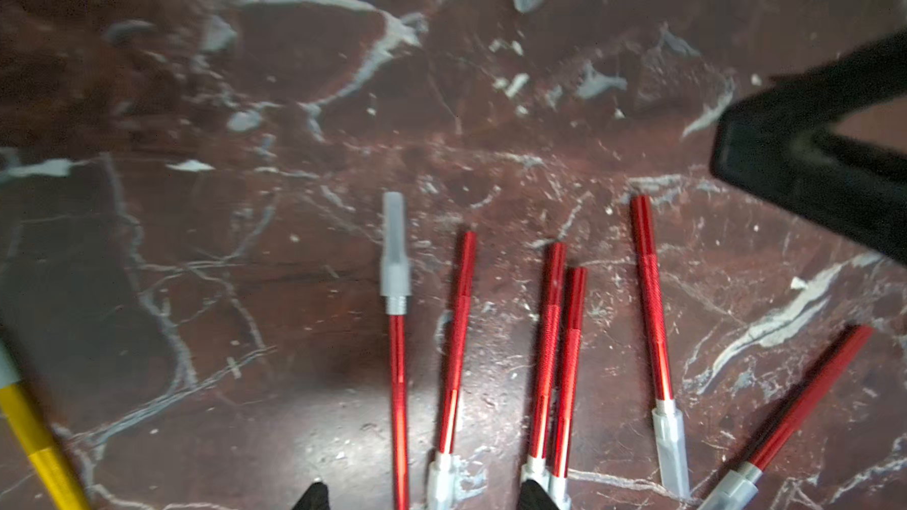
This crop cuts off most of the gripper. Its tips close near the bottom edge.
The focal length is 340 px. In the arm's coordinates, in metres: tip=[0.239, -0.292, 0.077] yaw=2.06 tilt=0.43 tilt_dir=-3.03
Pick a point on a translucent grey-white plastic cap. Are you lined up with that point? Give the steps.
Translucent grey-white plastic cap: at (735, 490)
Spot straight below the gripper: (400, 412)
Gap right in the image ~ 0.175 m
Gap up in the image ~ -0.049 m
Image right, in the arm's axes = (cos(yaw), sin(yaw)) = (cos(2.06), sin(2.06)) = (-0.470, 0.883)
Image up, in the arm's axes = (-sin(yaw), cos(yaw)) = (-0.883, -0.470)
Move = gap right * image right + gap up * image up = 0.175 * (-0.470, 0.883) + (-0.049) * (-0.883, -0.470) = (-0.039, 0.178) m
New position = tip + move = (0.239, -0.292) + (-0.039, 0.178) = (0.200, -0.114) m
Length of the move = sqrt((-0.039)**2 + 0.178**2) = 0.182 m
Lined up (within 0.02 m)? 0.182 >= 0.02, so no
